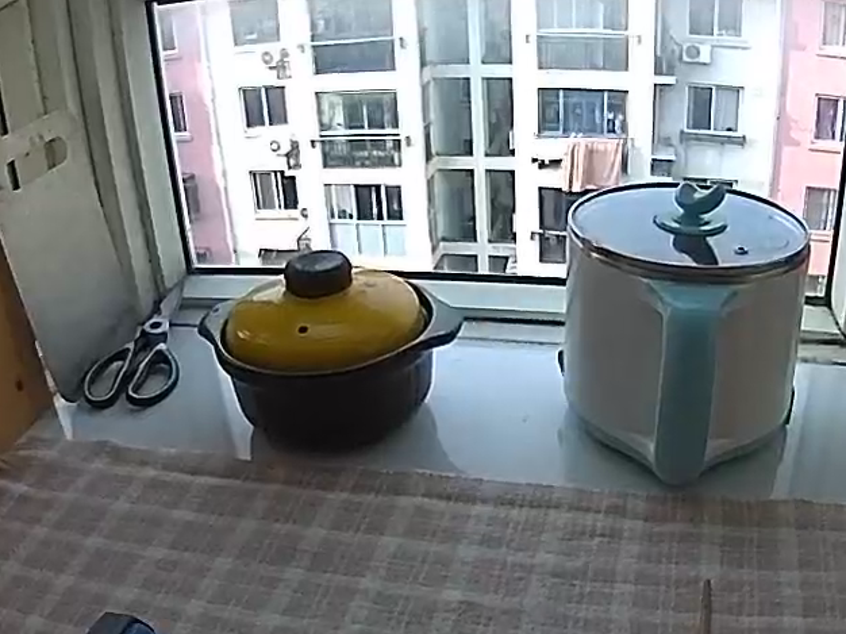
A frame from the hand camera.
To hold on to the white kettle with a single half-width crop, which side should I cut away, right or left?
left
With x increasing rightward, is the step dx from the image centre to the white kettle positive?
yes
